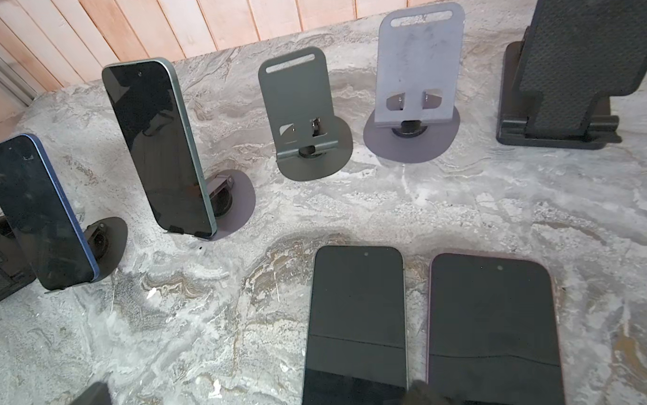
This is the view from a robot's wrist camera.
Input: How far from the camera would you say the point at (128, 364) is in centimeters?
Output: 26.5 cm.
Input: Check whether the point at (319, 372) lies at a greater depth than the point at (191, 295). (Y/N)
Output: N.
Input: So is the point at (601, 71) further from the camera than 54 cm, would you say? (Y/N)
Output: N.
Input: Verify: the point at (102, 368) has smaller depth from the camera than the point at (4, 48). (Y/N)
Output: Y.
